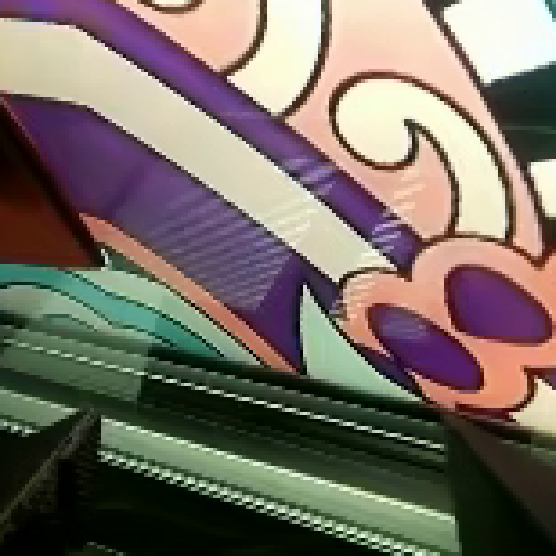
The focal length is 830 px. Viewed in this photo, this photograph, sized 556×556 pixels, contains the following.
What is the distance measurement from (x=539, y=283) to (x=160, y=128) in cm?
8.6

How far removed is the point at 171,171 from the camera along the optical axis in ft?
0.636

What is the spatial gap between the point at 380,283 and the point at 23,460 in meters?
0.110

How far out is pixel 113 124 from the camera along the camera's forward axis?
7.45 inches

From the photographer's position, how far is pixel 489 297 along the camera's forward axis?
0.178 metres

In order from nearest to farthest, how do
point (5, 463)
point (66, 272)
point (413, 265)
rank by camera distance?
1. point (5, 463)
2. point (413, 265)
3. point (66, 272)

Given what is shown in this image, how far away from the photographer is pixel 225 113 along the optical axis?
6.69 inches

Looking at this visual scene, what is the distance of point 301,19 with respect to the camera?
14.5cm

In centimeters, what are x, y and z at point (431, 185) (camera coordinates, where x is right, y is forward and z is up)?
(2.9, 16.0, 1.7)

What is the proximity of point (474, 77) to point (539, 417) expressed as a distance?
0.098 meters

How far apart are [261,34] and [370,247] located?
5.4cm

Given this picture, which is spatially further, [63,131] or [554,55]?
[63,131]

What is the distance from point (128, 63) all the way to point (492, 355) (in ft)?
0.338

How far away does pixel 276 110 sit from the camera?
0.536 feet

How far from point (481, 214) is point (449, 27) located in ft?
0.130

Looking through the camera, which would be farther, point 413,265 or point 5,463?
point 413,265

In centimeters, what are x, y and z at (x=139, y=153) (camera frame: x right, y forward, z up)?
(-3.2, 19.3, 2.9)

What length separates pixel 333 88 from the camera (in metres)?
0.153

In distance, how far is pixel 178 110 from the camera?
6.89 inches

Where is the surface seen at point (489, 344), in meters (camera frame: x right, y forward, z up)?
(0.048, 0.189, -0.015)

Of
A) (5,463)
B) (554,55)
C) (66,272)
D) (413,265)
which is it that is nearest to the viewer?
(5,463)

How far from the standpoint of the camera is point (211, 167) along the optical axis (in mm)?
185
